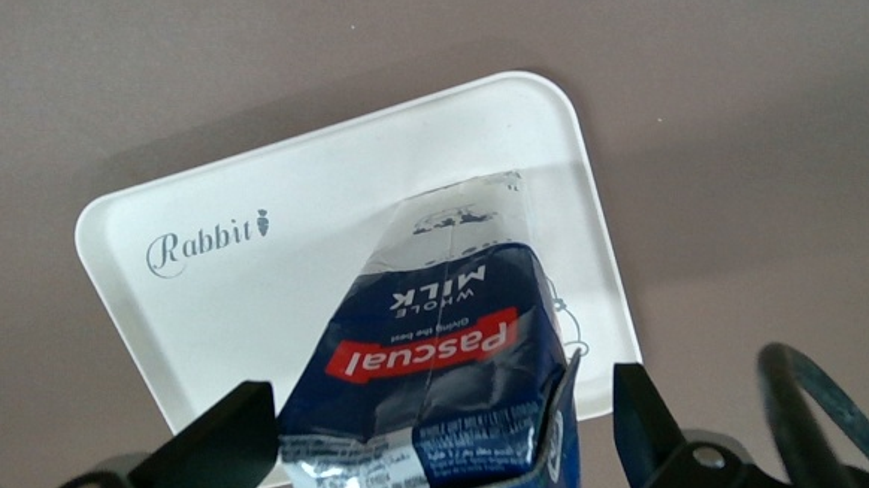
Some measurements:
How far apart are the jaw tips and the tray at pixel [220, 264]?
A: 15 cm
B: 54 cm
C: 35 cm
D: 23 cm
-> D
